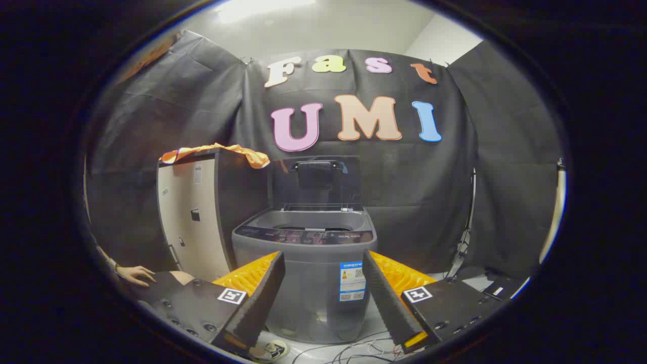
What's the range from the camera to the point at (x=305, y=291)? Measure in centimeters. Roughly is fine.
32 cm
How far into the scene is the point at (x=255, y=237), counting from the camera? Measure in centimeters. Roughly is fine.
35 cm
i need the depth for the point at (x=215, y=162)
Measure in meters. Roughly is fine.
0.33 m
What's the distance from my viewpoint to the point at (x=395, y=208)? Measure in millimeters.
761 mm
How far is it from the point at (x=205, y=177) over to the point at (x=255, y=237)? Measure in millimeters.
213 mm
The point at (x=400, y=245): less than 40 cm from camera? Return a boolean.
False
